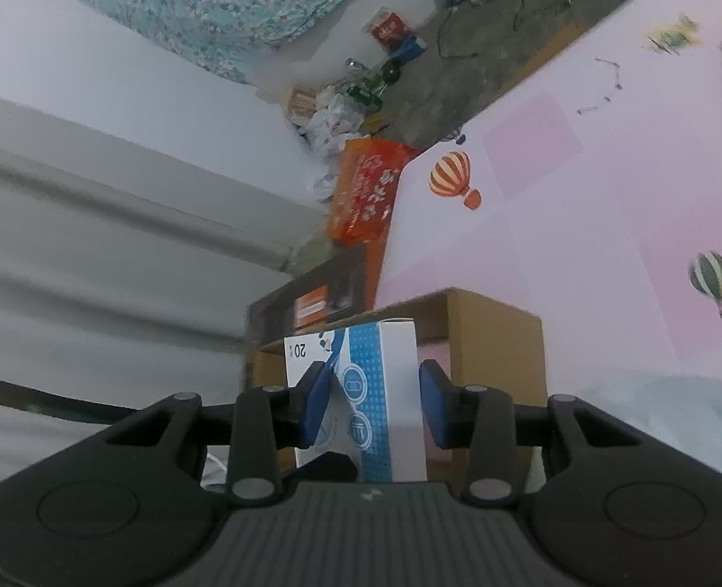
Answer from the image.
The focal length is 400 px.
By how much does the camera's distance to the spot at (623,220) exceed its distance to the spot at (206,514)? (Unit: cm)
24.6 centimeters.
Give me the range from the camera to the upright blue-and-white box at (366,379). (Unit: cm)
12.8 centimeters.
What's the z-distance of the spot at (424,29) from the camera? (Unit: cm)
151.8 centimeters.
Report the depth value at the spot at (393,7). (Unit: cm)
147.3 centimeters.
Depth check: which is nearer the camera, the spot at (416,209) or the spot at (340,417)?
The spot at (340,417).
